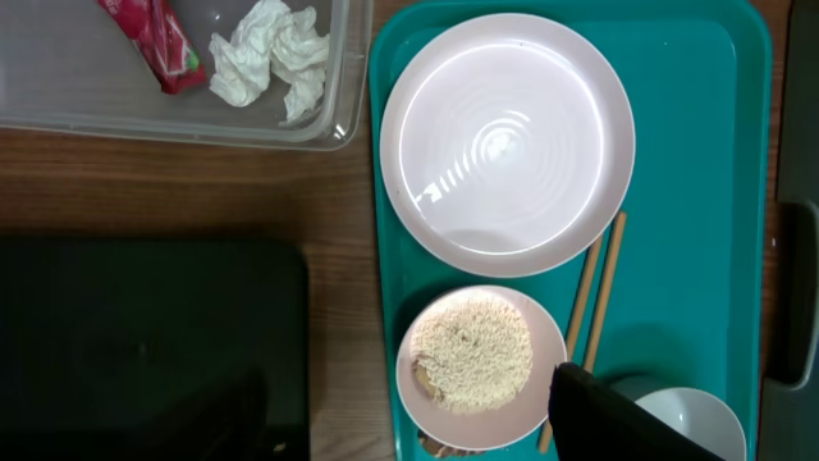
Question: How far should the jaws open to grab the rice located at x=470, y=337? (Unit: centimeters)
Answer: 8.4 cm

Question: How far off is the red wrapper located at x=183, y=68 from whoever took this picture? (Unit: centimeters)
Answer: 27.0 cm

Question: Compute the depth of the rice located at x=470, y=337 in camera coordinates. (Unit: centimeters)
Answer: 31.6 cm

